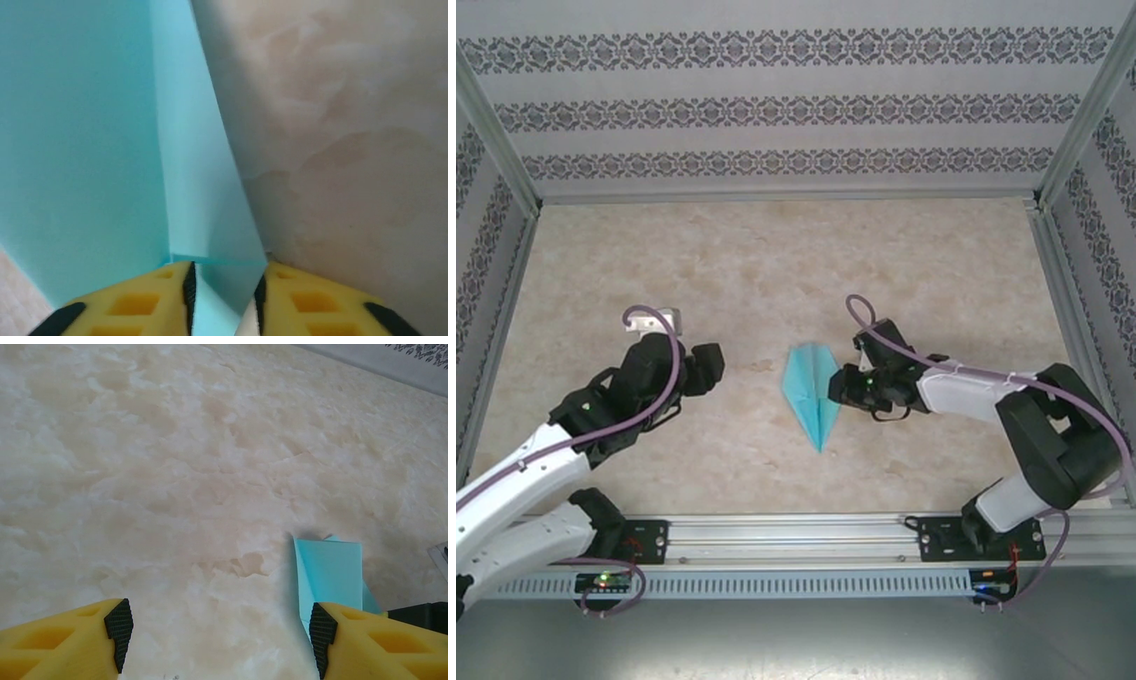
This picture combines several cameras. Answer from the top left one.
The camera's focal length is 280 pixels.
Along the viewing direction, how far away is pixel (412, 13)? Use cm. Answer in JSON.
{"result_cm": 6.2}

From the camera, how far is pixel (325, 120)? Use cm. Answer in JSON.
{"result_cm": 7.5}

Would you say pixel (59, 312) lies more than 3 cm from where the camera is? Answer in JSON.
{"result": true}

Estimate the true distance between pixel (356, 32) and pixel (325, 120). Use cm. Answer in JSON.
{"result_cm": 2.2}

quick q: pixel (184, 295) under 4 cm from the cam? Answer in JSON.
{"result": false}

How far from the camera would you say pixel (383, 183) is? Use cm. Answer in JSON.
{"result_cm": 7.1}

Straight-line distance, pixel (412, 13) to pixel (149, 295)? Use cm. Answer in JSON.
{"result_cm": 9.2}

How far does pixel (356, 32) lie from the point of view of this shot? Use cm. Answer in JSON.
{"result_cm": 6.8}

